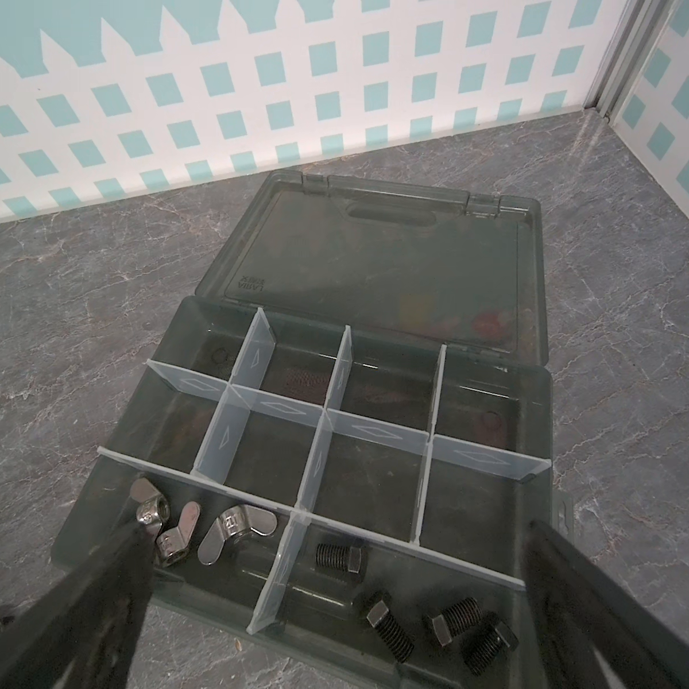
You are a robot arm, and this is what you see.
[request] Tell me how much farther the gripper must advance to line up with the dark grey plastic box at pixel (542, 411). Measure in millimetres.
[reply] It's 158 millimetres.
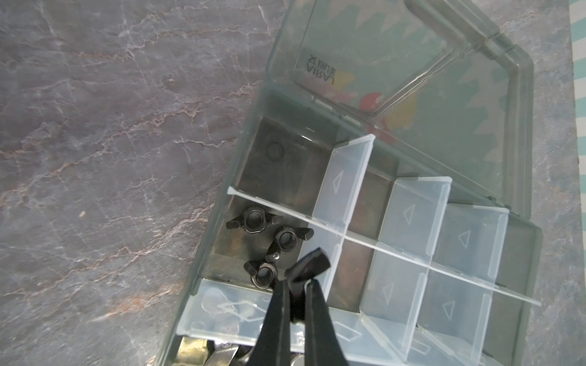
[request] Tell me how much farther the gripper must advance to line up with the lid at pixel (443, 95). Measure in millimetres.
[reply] It's 174 millimetres.
